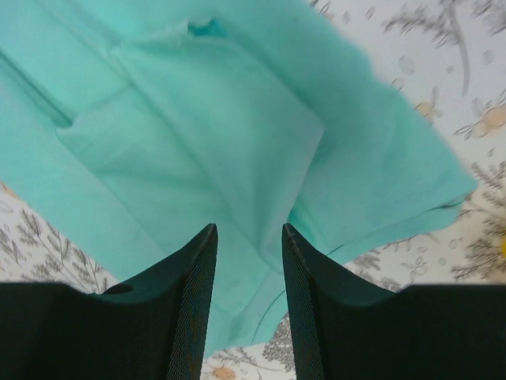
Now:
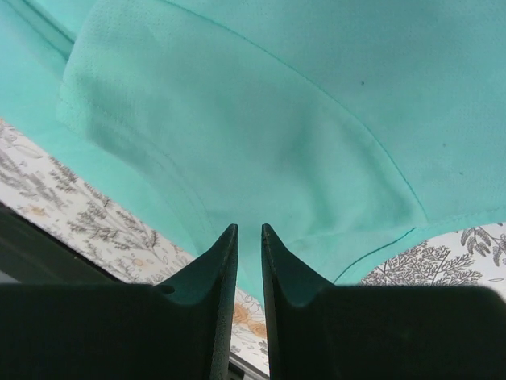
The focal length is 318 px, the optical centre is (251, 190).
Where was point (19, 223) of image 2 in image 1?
out of view
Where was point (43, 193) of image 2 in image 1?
[5, 246]
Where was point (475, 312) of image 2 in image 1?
on the gripper
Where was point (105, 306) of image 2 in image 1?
on the gripper
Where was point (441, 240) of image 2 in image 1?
hidden
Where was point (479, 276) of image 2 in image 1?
hidden
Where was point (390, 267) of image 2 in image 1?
hidden
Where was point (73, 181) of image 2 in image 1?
[38, 233]
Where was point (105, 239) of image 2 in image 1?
hidden
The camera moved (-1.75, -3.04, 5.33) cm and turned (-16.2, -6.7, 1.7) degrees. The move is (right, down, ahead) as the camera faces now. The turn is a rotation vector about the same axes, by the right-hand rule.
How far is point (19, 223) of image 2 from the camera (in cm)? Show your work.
Same point in image 1: out of view, so can't triangulate
Depth ≈ 29.1 cm
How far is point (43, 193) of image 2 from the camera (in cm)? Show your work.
Same point in image 1: (5, 246)
Lens distortion: small
With the camera's turn undone = (5, 246) rotated by (16.2, 6.7, -1.7) degrees = (62, 161)
Parallax in y = 161 - 193 = -32 px
Pixels from centre = 161 - 190 = -29 px
Depth = (focal length · move down - pixels from centre · move ahead) / parallax = (318 · (-3.04) - (-29) · 5.33) / (-32) = (-966.72 - (-154.57)) / (-32) = -812.15 / (-32) = 25.4 cm
